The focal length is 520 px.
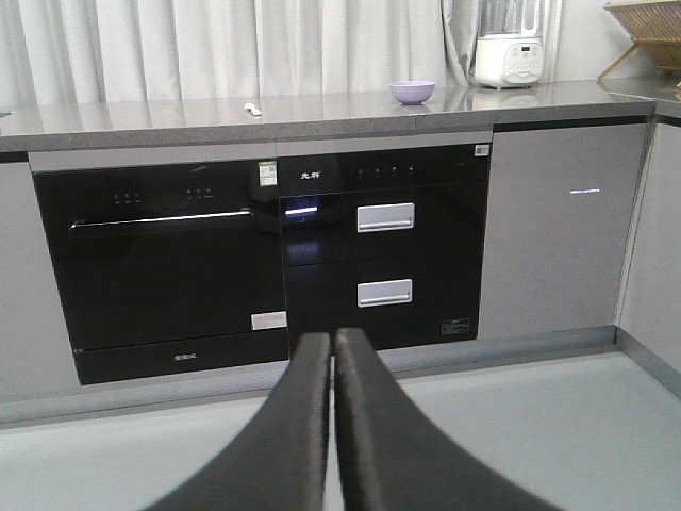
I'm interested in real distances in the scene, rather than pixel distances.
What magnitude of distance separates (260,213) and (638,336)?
3.950 feet

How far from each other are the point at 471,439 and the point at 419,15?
4.659ft

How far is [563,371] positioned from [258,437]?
1.81 m

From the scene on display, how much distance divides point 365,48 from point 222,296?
105.1 centimetres

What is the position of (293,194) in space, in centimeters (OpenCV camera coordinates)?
(-9.4, -10.7, 141.4)

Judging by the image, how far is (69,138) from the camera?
4.163 ft

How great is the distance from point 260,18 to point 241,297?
3.194 feet

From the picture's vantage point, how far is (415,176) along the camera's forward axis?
4.756 ft

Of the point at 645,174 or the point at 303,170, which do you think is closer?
the point at 303,170

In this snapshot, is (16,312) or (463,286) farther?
(463,286)

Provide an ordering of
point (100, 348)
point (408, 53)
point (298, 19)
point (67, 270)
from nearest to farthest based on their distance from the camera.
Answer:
point (67, 270) < point (100, 348) < point (298, 19) < point (408, 53)

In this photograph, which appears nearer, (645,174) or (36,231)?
(36,231)

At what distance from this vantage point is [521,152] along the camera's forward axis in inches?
57.81

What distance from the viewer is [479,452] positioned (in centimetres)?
136.6

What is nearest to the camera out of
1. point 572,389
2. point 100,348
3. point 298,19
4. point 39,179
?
point 39,179

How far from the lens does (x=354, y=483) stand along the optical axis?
88 millimetres

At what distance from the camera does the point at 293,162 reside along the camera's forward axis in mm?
1382

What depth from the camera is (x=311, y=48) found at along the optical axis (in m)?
1.90

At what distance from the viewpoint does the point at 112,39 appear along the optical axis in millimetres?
1791

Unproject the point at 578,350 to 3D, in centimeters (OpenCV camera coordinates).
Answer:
(82.5, 38.3, 176.9)

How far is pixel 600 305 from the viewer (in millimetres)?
1705

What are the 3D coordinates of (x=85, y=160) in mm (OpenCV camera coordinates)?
(-587, -180, 1294)

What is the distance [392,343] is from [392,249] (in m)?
0.32
